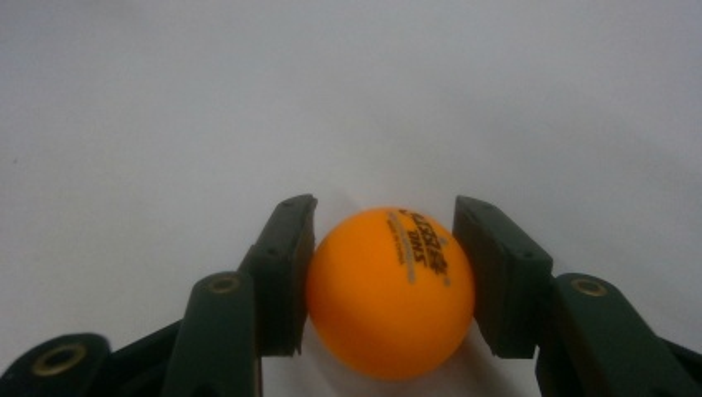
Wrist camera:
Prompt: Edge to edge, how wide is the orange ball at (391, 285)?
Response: 3 cm

